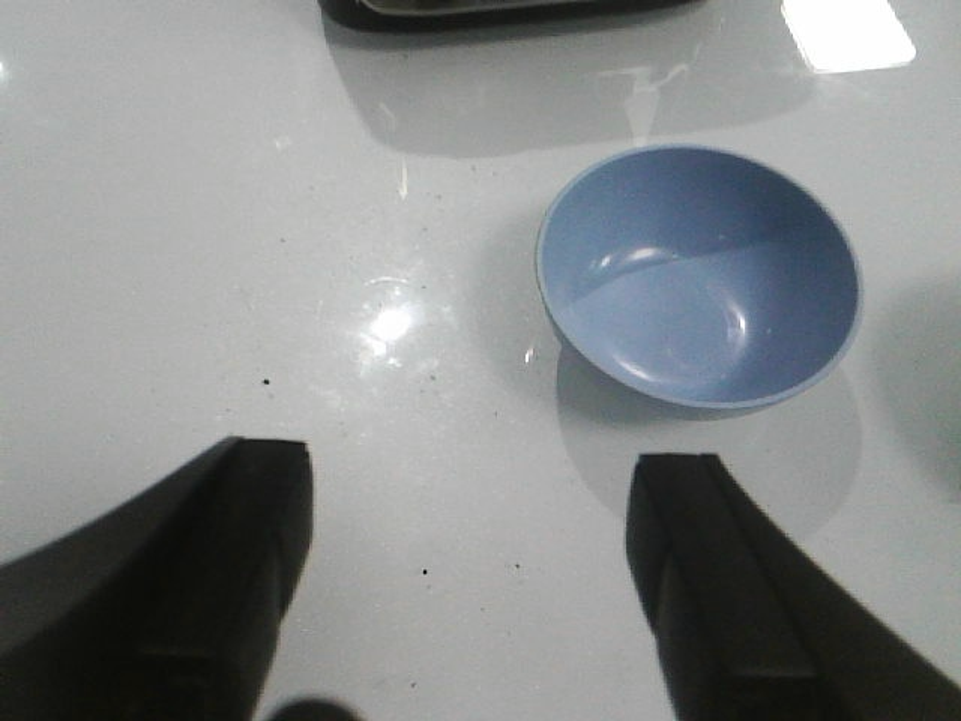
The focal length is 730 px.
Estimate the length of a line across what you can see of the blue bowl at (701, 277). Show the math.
True size ≈ 13.1 cm
Edges: (547, 217), (848, 337)
Apparent size = √((848 - 547)² + (337 - 217)²) = 324 px
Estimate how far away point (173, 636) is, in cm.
7.6
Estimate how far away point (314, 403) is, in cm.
34.1
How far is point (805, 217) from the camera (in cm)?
33.3
